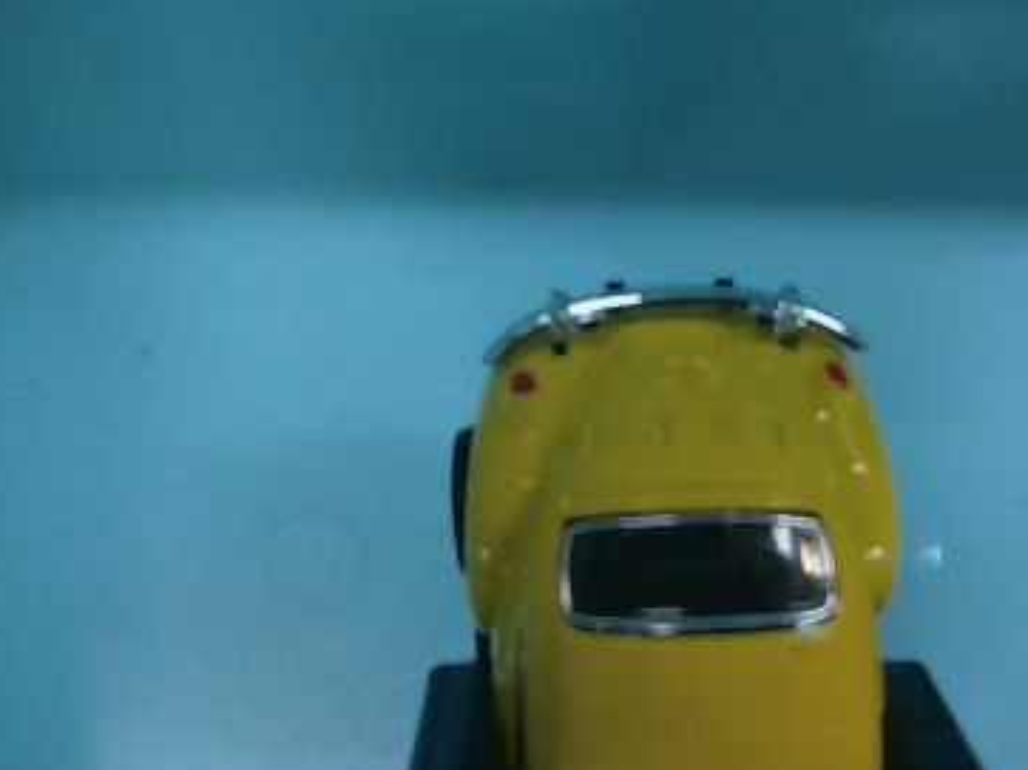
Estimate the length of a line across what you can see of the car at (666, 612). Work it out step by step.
True span ~ 4.0 cm
Edges: (472, 612), (878, 612)
Apparent span = 878 - 472 = 406 px
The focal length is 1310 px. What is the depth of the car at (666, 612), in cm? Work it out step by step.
Depth = focal length * true span / apparent span = 1310 * 4.0 / 406 = 12.9 cm
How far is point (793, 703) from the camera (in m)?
0.119
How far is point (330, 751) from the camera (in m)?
0.195
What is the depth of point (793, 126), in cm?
18.0
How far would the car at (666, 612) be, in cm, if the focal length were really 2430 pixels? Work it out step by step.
Depth = focal length * true span / apparent span = 2430 * 4.0 / 406 = 23.9 cm
